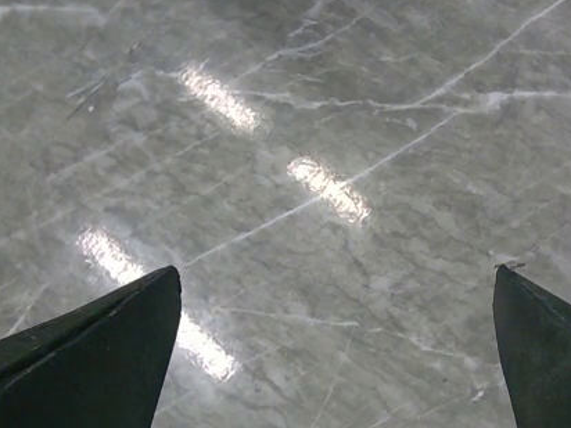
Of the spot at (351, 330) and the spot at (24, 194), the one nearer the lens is the spot at (351, 330).
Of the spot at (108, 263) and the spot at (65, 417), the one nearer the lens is the spot at (65, 417).
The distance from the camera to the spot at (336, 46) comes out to 14.8 inches.
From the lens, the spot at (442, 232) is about 13.1 inches away.
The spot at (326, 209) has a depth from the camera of 14.0 inches.
